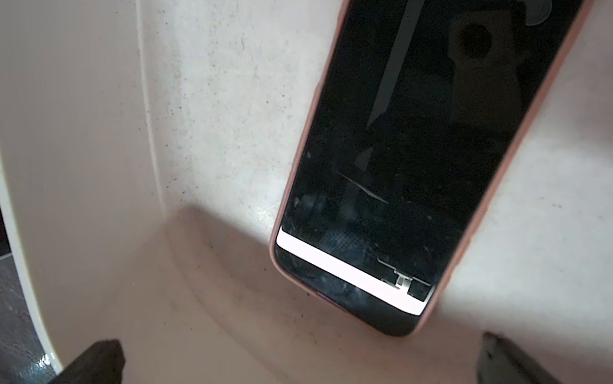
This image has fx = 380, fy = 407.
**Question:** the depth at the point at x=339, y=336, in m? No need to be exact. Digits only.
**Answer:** 0.20

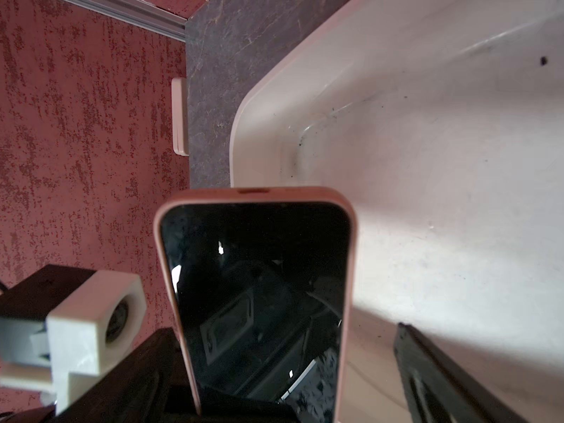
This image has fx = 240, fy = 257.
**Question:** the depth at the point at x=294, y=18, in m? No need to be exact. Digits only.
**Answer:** 0.29

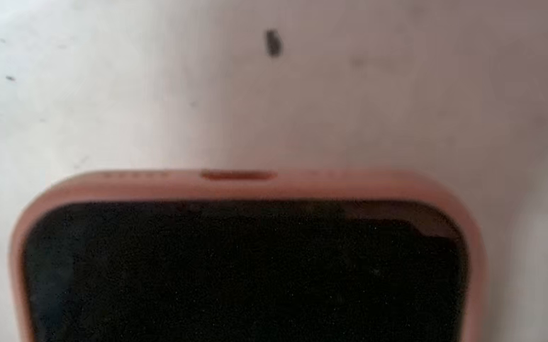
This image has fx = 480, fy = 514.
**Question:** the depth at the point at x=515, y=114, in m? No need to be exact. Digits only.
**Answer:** 0.08

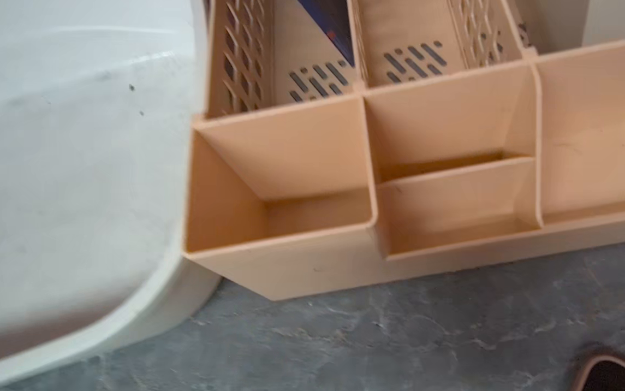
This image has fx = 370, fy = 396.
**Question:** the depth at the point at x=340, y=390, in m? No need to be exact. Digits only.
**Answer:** 0.21

